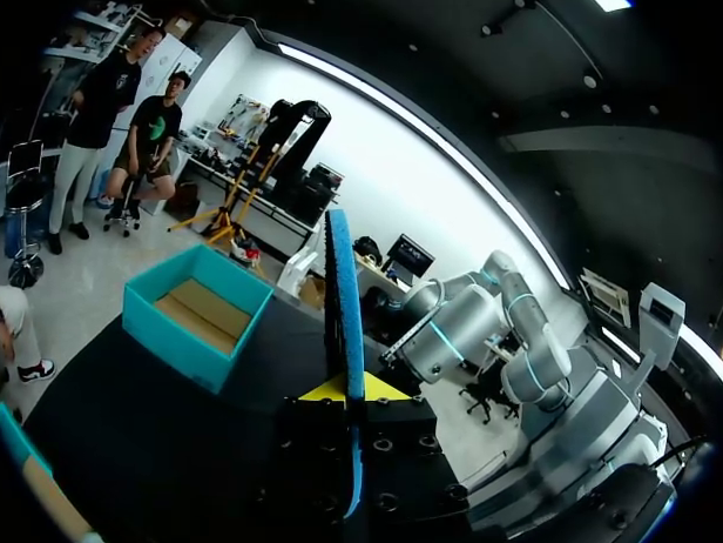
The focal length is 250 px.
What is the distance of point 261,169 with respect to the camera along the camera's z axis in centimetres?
239.6

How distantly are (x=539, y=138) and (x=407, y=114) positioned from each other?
1.50 meters

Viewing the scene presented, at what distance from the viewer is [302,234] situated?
3222 mm

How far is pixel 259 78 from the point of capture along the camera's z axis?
244.1cm

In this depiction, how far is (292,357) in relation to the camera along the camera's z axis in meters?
0.75

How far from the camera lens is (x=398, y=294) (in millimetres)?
3106

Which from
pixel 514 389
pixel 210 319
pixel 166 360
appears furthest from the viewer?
pixel 210 319

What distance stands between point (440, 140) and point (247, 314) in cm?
281.8

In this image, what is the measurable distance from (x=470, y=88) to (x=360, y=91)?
1.41 metres

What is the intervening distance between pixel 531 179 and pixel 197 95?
4.64 m

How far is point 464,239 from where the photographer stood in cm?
341.0

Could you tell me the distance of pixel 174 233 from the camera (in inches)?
83.24

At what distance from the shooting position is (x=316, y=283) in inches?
112.17

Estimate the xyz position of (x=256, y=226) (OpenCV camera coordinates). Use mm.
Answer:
(-1419, -619, 3114)

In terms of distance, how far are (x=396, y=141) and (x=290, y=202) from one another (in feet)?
5.22

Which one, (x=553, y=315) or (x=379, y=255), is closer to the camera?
(x=379, y=255)

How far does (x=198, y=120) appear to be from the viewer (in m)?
2.44

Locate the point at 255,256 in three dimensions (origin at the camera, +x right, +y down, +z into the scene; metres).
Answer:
(-1.015, -0.145, 2.222)

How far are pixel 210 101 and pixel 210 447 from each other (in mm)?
3855

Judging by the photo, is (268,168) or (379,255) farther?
(379,255)

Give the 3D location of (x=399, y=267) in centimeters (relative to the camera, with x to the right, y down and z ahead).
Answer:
(50.9, -5.5, 329.0)

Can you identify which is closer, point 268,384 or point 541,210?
point 268,384

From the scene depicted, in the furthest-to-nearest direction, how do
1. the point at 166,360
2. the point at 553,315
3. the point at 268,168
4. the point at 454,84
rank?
the point at 553,315 → the point at 454,84 → the point at 268,168 → the point at 166,360
